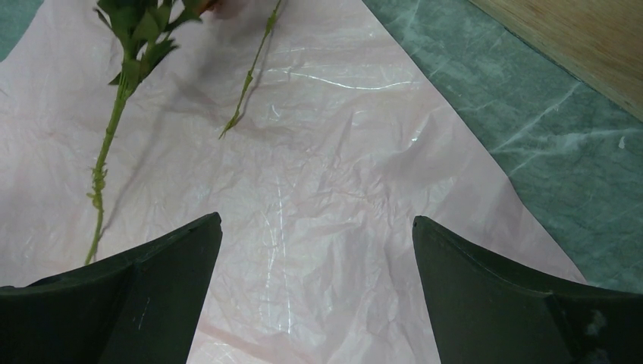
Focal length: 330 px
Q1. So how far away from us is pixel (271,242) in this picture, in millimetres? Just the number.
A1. 297

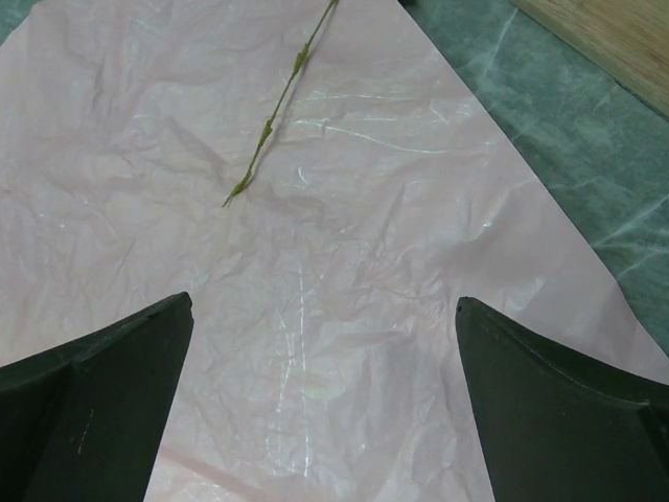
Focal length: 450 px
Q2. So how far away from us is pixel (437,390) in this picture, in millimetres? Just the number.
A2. 271

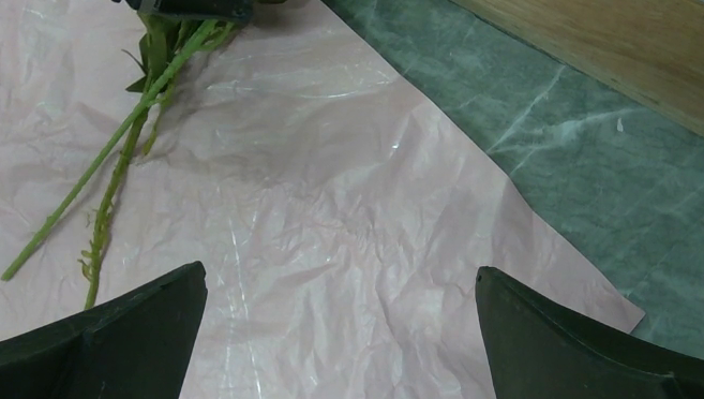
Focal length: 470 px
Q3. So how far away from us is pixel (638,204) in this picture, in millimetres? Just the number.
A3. 279

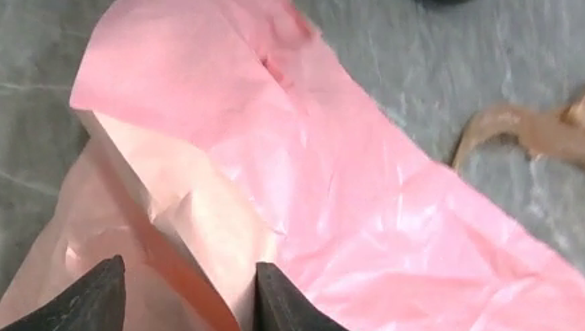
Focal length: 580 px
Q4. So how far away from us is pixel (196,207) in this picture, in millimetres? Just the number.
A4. 149

